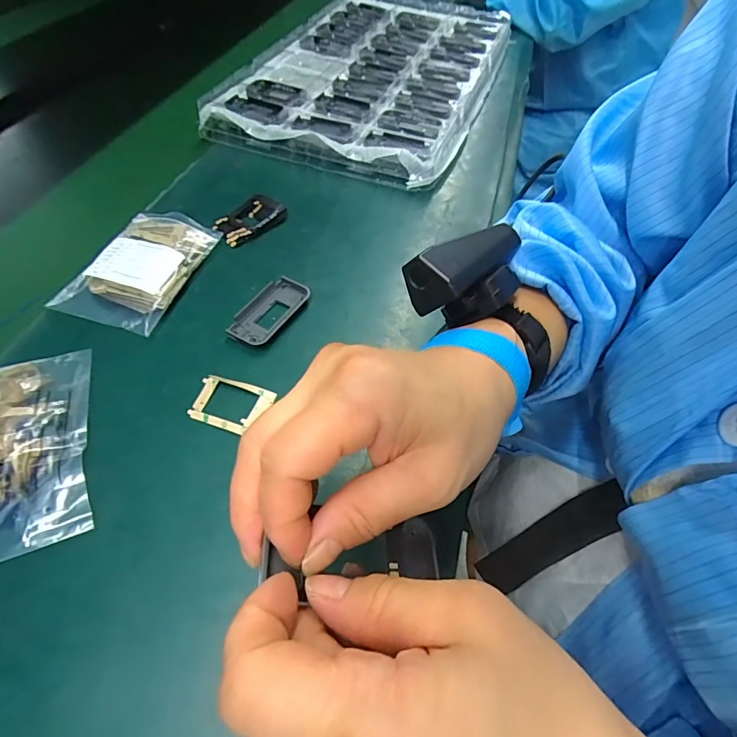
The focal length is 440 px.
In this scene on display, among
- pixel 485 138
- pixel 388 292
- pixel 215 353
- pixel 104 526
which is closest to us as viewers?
pixel 104 526

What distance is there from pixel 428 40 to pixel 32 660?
0.85 m

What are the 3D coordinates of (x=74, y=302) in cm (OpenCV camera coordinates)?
(-24.2, -5.4, 35.8)

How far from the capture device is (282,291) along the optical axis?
15.05 inches

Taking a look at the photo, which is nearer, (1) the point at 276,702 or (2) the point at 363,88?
(1) the point at 276,702

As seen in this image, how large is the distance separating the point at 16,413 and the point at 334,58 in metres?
0.61

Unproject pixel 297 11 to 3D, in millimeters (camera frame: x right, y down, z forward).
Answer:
(-145, -731, 891)

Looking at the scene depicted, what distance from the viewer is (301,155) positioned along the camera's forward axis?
0.51 m

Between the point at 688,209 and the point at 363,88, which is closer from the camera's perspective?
the point at 688,209

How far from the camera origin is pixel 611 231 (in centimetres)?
26.3

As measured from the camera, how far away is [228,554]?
259mm

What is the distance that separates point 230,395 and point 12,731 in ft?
0.67

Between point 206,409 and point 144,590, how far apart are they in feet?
0.39

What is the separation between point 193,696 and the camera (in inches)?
8.65

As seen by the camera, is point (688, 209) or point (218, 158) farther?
point (218, 158)

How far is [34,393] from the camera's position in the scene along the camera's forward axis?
0.30 meters

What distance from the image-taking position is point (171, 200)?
447 millimetres

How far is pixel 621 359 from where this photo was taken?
0.24m

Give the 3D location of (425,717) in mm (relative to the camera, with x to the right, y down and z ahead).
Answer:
(13, 82, 102)

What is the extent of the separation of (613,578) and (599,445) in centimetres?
9.1

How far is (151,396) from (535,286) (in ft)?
0.90

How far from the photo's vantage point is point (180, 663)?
22.8cm

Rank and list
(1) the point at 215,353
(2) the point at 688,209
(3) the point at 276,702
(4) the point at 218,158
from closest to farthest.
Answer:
(3) the point at 276,702 < (2) the point at 688,209 < (1) the point at 215,353 < (4) the point at 218,158
